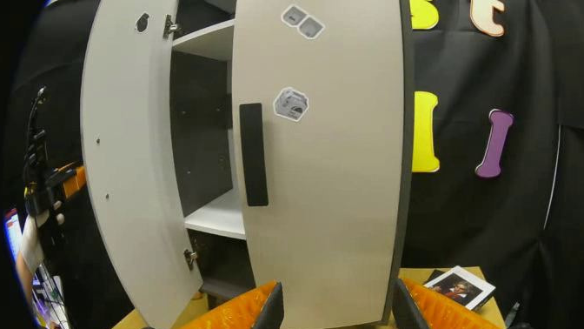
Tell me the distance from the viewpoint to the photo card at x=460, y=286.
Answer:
50.5 centimetres
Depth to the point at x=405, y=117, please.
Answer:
35.5 centimetres
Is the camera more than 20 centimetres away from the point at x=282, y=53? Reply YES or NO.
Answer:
YES
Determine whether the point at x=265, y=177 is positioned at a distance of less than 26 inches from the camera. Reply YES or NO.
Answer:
YES
